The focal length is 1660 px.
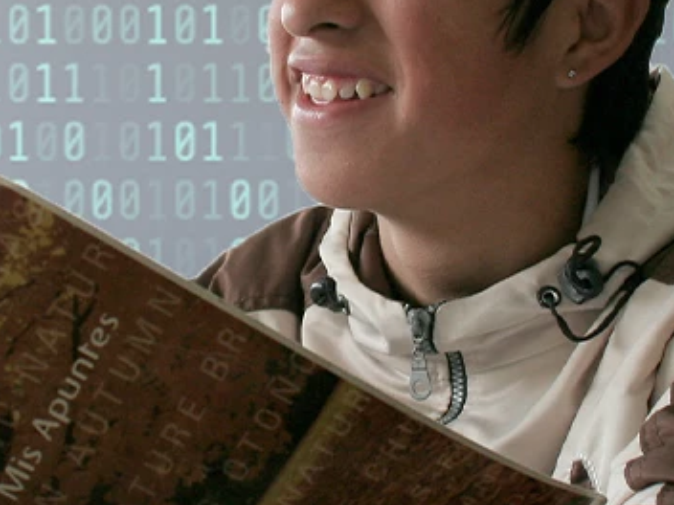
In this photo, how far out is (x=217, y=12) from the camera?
3.36 m

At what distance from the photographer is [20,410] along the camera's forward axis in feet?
1.56

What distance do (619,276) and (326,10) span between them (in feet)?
0.65

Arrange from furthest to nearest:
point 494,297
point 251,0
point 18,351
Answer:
point 251,0 > point 494,297 > point 18,351

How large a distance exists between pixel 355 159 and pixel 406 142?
0.03m

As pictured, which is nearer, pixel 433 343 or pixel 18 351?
pixel 18 351

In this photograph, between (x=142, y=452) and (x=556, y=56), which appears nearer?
(x=142, y=452)

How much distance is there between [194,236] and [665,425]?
2682mm

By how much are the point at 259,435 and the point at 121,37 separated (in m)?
2.99

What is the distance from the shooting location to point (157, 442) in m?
0.49

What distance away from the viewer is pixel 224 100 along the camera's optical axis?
131 inches

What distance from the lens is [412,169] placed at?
2.75ft

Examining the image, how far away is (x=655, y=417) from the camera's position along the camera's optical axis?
68 cm

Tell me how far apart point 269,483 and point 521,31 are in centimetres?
40

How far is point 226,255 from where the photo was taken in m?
1.01

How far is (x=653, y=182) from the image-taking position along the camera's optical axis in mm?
835

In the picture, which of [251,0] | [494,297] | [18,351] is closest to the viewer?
[18,351]

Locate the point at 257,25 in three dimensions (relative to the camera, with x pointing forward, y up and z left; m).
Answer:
(3.32, 0.46, 0.16)

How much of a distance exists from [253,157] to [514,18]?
247cm

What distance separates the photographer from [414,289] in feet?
3.00

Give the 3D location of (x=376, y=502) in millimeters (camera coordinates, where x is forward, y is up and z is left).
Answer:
(545, -81, -13)

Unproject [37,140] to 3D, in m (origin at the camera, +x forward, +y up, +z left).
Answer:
(3.43, 0.23, 0.62)
